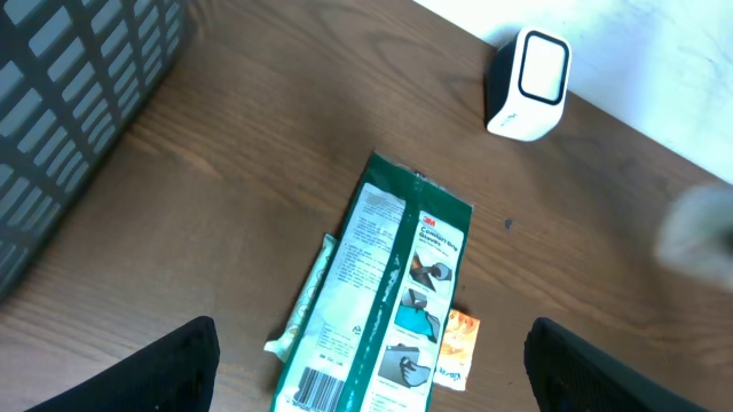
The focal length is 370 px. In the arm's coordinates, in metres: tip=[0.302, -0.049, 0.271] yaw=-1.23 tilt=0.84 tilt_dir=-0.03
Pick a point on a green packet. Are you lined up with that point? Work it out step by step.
Green packet: pixel (362, 359)
Spot straight below the gripper: (254, 327)
Error right in the image: about 0.089 m
Error up in the image: about -0.026 m
Image right, in the arm's axes = (cos(yaw), sin(yaw)) = (cos(-1.23), sin(-1.23)) = (0.334, -0.942)
Image up, in the arm's axes = (-sin(yaw), cos(yaw)) = (0.942, 0.334)
Move = error right * image right + error up * image up = 0.089 * (0.334, -0.942) + (-0.026) * (0.942, 0.334) = (0.005, -0.093) m
Goal = tip + move = (0.302, -0.049) + (0.005, -0.093) = (0.307, -0.142) m
Length of the move = sqrt(0.005^2 + (-0.093)^2) = 0.093 m
Lined up (within 0.02 m)? 0.093 >= 0.02, so no
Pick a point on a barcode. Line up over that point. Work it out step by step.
Barcode: pixel (318, 387)
Spot straight below the gripper: (254, 327)
Error right in the image: about 0.051 m
Error up in the image: about -0.047 m
Image right, in the arm's axes = (cos(yaw), sin(yaw)) = (cos(-1.23), sin(-1.23)) = (0.334, -0.942)
Image up, in the arm's axes = (-sin(yaw), cos(yaw)) = (0.942, 0.334)
Move = error right * image right + error up * image up = 0.051 * (0.334, -0.942) + (-0.047) * (0.942, 0.334) = (-0.027, -0.064) m
Goal = tip + move = (0.302, -0.049) + (-0.027, -0.064) = (0.275, -0.113) m
Length of the move = sqrt((-0.027)^2 + (-0.064)^2) = 0.069 m
Lined up already (within 0.02 m)? 0.069 >= 0.02, so no
